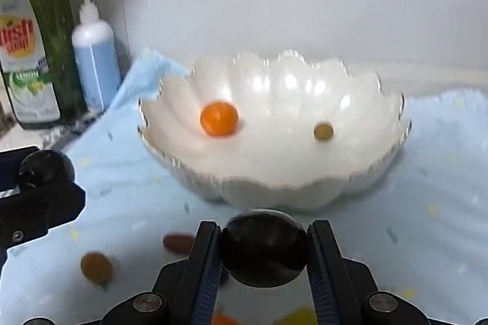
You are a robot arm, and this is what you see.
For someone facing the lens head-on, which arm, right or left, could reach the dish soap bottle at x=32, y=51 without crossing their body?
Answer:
right
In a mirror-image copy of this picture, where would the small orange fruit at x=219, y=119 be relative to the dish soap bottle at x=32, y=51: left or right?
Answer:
left
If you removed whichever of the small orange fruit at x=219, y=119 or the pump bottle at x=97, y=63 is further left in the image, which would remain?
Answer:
the small orange fruit
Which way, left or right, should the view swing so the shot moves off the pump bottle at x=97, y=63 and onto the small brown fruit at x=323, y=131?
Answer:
right
